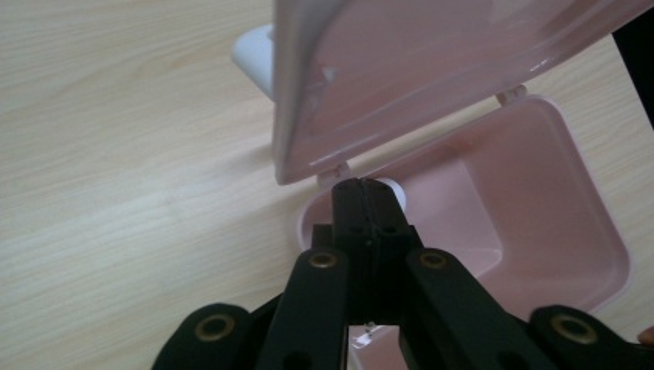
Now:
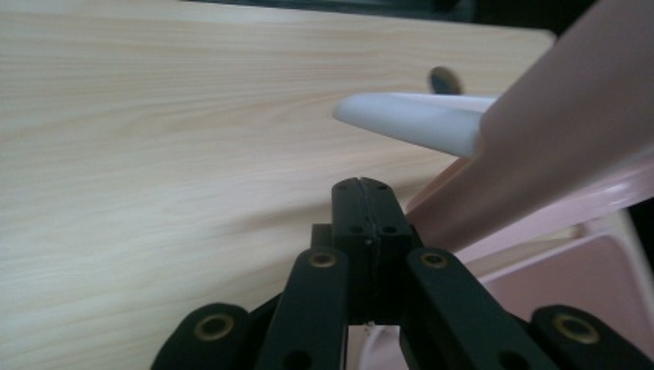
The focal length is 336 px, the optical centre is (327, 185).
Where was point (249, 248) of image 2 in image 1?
[248, 153]
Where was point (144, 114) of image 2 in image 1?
[148, 59]
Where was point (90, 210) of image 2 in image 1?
[125, 137]
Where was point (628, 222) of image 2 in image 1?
[636, 91]
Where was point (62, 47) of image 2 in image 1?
[76, 15]
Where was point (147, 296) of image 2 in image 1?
[177, 194]
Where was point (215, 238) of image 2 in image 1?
[220, 147]
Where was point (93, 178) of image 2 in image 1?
[122, 113]
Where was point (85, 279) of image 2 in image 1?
[133, 186]
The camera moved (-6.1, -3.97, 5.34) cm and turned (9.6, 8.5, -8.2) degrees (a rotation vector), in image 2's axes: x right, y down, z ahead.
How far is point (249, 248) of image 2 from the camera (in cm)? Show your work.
Same point in image 1: (248, 153)
Lens distortion: small
Without the rotation = (248, 153) rotated by (-9.6, -8.5, 8.2) degrees = (195, 194)
Disparity in x = 195 - 249 = -54 px
Pixels from centre = 195 - 327 = -132 px
Depth = (focal length * move right - pixels from centre * move ahead) / disparity = (336 * (-6.1) - (-132) * 5.34) / (-54) = (-2049.6 - (-704.88)) / (-54) = -1344.72 / (-54) = 24.9 cm
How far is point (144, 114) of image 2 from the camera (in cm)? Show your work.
Same point in image 1: (148, 59)
Lens distortion: small
Without the rotation = (148, 59) rotated by (-9.6, -8.5, 8.2) degrees = (108, 83)
Disparity in x = 108 - 144 = -36 px
Pixels from centre = 108 - 327 = -219 px
Depth = (focal length * move right - pixels from centre * move ahead) / disparity = (336 * (-6.1) - (-219) * 5.34) / (-36) = (-2049.6 - (-1169.46)) / (-36) = -880.14 / (-36) = 24.4 cm
